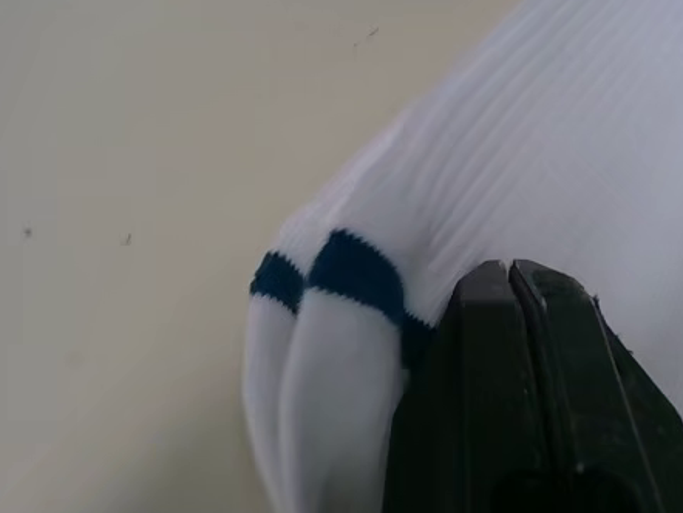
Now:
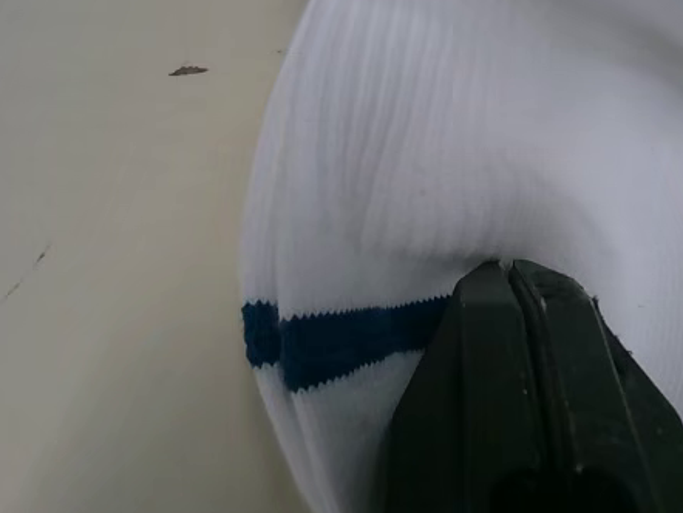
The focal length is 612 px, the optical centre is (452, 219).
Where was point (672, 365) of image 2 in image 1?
out of view
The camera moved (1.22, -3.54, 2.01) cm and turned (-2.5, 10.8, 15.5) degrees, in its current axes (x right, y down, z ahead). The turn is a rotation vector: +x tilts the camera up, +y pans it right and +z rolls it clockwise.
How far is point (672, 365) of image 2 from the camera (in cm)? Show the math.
Same point in image 1: out of view, so can't triangulate
Depth: about 10.0 cm
